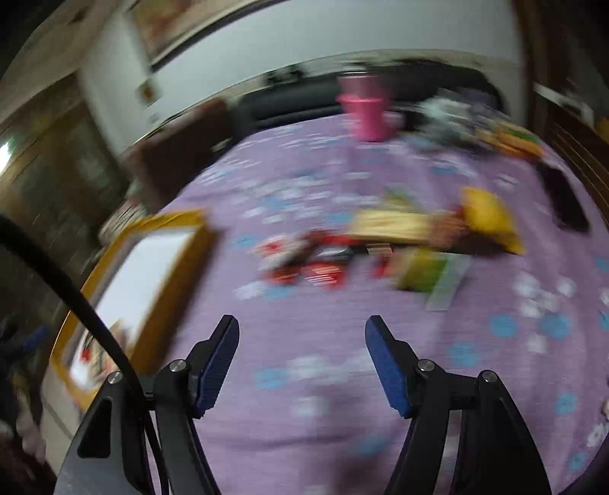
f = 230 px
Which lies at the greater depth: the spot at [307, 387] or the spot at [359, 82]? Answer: The spot at [359, 82]
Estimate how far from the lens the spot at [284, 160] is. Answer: Roughly 45.7 centimetres
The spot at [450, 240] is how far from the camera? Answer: Roughly 17.3 centimetres
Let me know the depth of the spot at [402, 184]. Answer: Roughly 28.7 centimetres
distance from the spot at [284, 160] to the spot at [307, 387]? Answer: Roughly 42.5 centimetres
